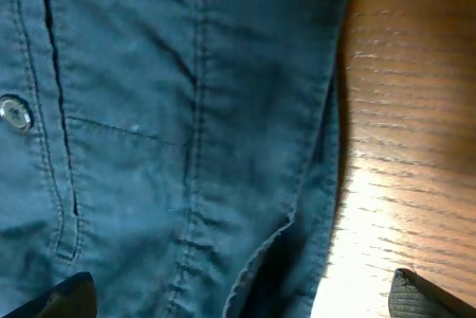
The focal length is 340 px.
Input: how much the gripper must go left-right, up-down and front-back for touching the small round pale button? Roughly is fine. Tell me briefly.
Output: Should be 4 in left, 1 in up and 3 in forward.
Input: So if I just push forward from here, do I pass within 2 in of the blue cloth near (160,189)? True or false?
Output: True.
Input: What's the remaining forward stroke to the blue cloth? Roughly is fine. Tell me briefly.
Output: The blue cloth: 2 in.
